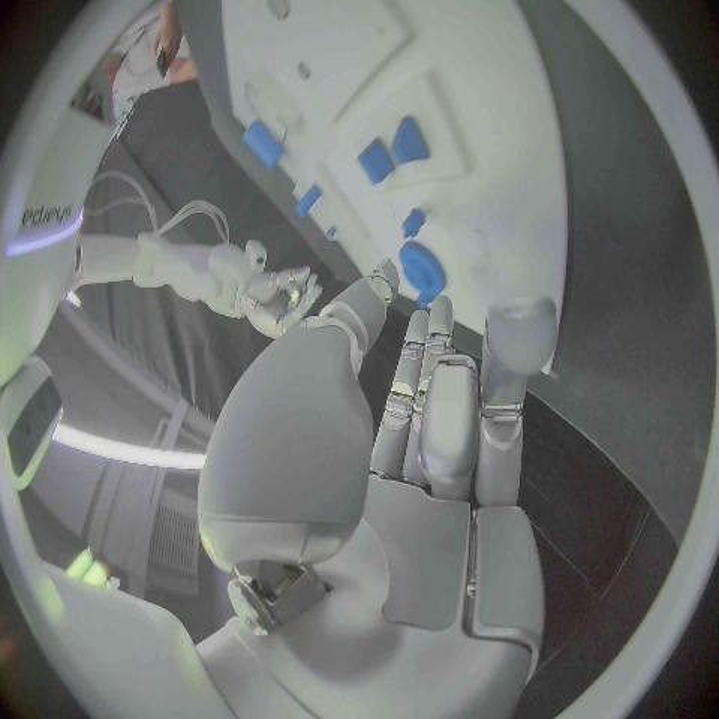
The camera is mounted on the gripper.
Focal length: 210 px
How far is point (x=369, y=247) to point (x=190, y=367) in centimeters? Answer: 155.1cm
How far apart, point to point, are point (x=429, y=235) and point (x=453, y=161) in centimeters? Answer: 7.8cm
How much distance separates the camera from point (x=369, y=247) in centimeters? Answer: 28.4cm
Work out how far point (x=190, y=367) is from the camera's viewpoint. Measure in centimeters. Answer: 116.6cm
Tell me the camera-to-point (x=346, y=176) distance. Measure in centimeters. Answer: 18.7cm
